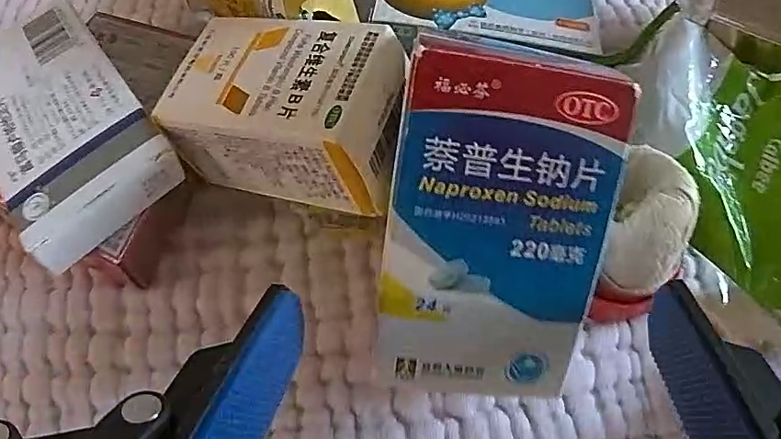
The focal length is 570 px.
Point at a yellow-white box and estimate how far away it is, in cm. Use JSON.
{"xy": [290, 111], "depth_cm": 12.5}
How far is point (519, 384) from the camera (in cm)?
12.2
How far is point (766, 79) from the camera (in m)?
0.20
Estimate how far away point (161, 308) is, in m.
0.14
